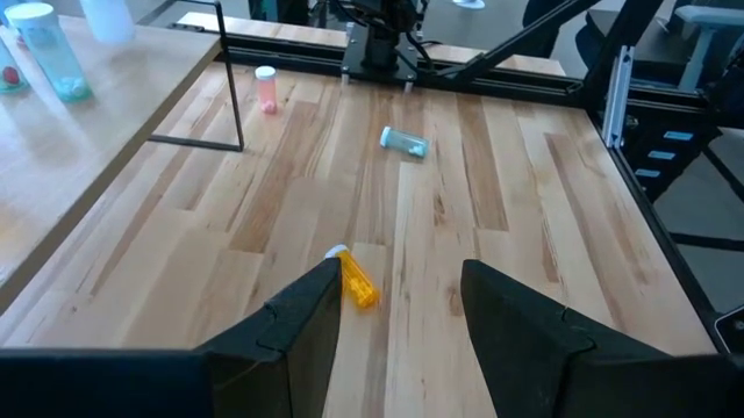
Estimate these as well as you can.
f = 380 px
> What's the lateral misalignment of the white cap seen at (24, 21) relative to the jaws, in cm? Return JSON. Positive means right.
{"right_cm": -23.6}
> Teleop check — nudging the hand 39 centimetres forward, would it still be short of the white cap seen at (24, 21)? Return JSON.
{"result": false}
